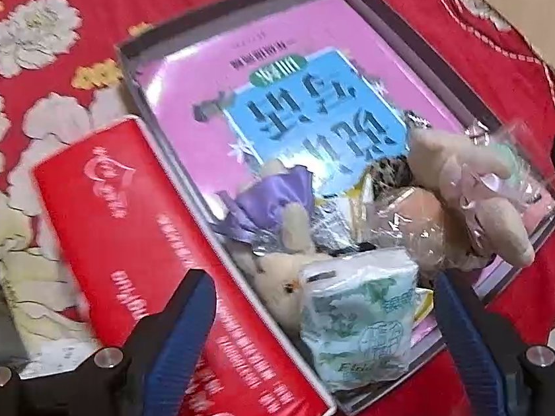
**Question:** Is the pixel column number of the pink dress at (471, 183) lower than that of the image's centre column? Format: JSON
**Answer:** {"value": "no"}

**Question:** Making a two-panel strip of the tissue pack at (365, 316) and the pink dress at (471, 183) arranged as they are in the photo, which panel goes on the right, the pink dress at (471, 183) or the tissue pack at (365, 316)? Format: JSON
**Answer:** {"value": "the pink dress"}

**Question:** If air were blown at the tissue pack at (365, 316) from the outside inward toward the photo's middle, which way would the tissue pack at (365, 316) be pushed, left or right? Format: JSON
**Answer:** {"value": "left"}

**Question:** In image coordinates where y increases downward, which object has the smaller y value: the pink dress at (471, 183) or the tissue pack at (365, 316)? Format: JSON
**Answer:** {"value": "the pink dress"}

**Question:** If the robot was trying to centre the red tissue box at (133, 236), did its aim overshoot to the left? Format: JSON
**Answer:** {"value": "no"}

